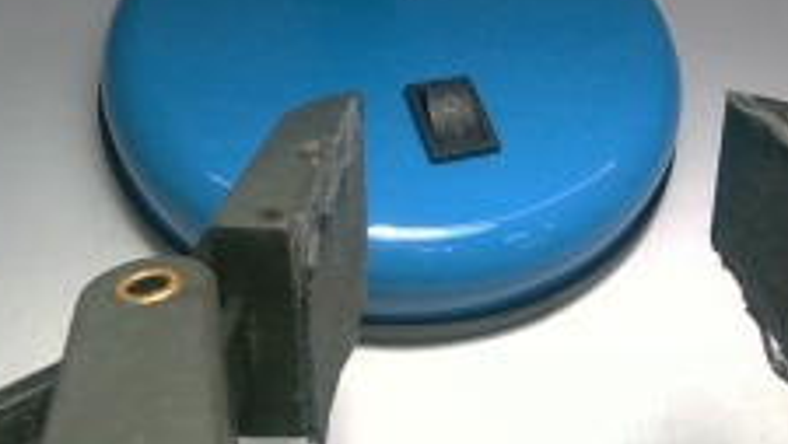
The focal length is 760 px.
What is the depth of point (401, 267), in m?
0.147
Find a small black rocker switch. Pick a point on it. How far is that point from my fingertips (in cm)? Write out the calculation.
Where the fingertips would meet: at (533, 153), depth ≈ 11.2 cm
Small black rocker switch: at (450, 113), depth ≈ 16.3 cm
Ahead = object depth - fingertip depth = 16.3 - 11.2 = 5.1 cm
Right of the fingertips ≈ -1.3 cm
Down from the fingertips ≈ -0.8 cm
Total distance = sqrt(ahead^2 + right^2 + down^2) = sqrt(5.1^2 + (-1.3)^2 + (-0.8)^2) = 5.3 cm
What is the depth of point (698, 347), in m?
0.163
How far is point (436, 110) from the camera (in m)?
0.162
